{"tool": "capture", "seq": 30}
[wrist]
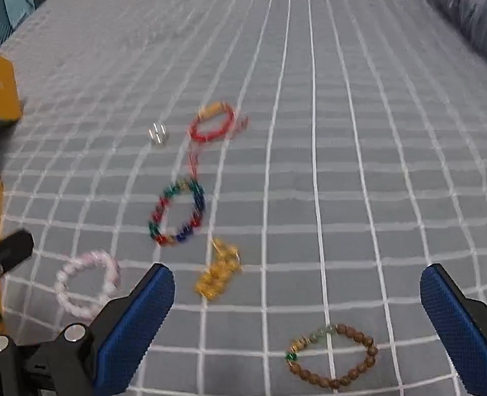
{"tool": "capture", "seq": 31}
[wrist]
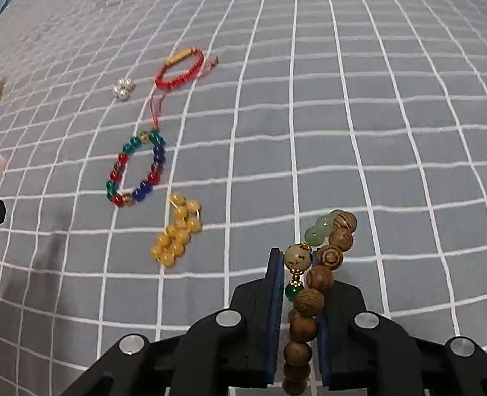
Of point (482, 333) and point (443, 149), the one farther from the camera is point (443, 149).
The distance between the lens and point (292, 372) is 9.7 centimetres.
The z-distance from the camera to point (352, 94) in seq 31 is 25.9 centimetres.
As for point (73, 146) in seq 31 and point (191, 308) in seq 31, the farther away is point (73, 146) in seq 31.
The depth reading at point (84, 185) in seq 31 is 26.6 centimetres.
